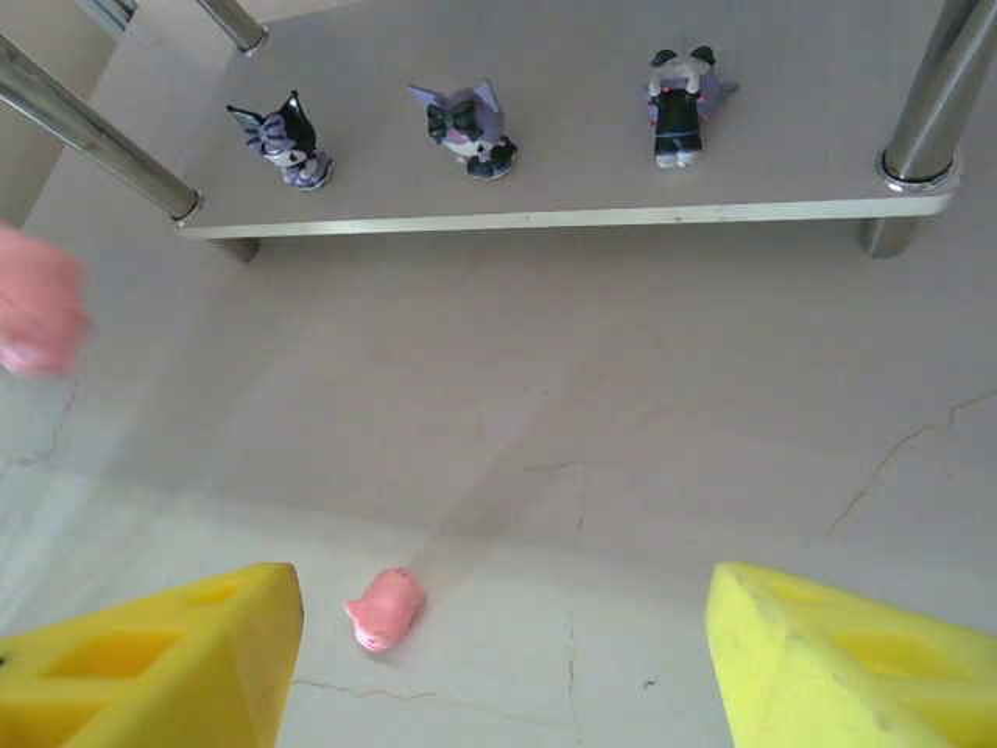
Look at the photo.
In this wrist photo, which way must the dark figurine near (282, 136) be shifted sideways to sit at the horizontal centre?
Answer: right
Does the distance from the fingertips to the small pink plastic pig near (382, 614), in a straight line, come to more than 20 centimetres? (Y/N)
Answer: Y.
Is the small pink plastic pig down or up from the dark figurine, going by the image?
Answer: down
